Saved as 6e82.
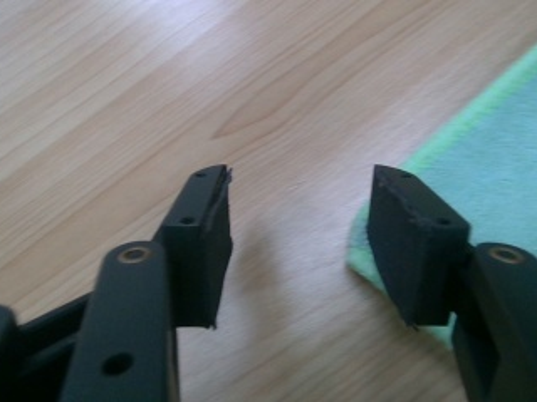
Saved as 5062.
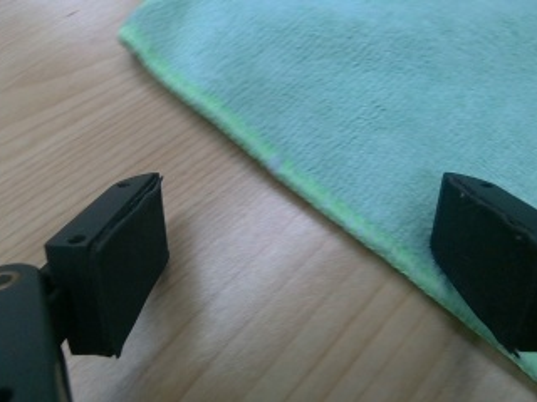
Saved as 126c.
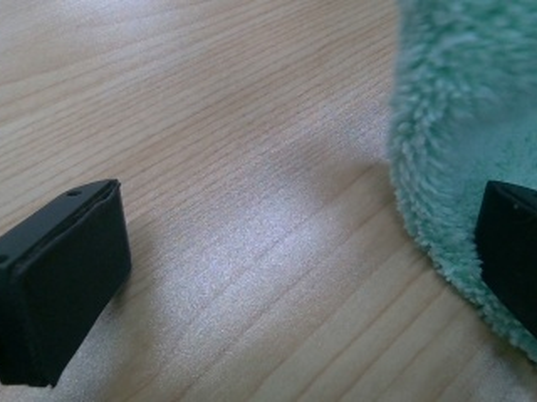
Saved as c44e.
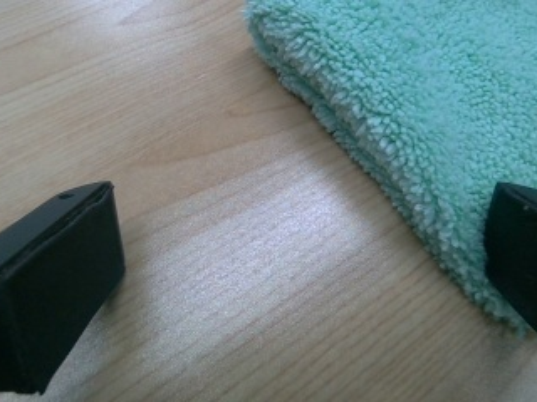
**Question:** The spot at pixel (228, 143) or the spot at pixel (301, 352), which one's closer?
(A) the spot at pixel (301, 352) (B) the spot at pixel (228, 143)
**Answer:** A

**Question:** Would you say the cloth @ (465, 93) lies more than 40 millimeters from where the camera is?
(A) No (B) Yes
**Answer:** B

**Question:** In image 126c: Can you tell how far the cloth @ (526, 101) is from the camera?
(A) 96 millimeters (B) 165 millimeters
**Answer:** A

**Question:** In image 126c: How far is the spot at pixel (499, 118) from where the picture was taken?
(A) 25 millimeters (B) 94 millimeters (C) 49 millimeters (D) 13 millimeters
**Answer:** B

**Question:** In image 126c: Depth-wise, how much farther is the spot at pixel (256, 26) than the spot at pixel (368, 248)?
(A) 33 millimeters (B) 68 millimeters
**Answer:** A

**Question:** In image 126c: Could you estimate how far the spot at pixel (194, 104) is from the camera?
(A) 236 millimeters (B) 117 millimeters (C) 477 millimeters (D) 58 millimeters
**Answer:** B

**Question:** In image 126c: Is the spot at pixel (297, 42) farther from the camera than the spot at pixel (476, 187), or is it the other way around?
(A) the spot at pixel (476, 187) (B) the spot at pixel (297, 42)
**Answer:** B

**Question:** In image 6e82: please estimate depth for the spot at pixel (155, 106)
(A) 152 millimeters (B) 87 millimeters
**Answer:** A

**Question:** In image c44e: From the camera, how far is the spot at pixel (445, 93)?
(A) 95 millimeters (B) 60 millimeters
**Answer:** A

